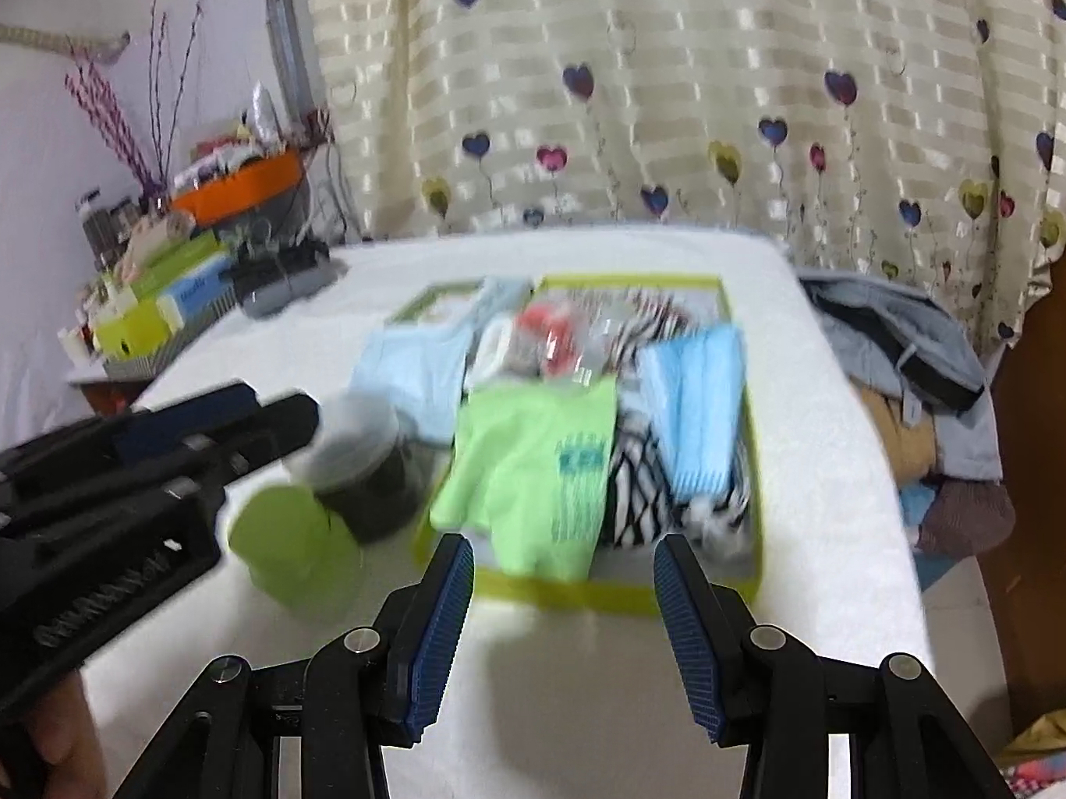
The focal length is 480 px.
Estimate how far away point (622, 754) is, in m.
0.155
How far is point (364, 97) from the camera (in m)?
0.575
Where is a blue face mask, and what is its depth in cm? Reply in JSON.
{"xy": [689, 376], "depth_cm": 21.4}
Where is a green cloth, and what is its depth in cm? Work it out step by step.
Location: (529, 468)
Opposite edges: (509, 574), (532, 382)
Apparent size = sqrt((532 - 509)**2 + (574 - 382)**2) = 193 px
Actual size ~ 8.6 cm
Depth = focal length * actual size / apparent size = 480 * 8.6 / 193 = 21.4 cm
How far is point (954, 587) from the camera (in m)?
0.737
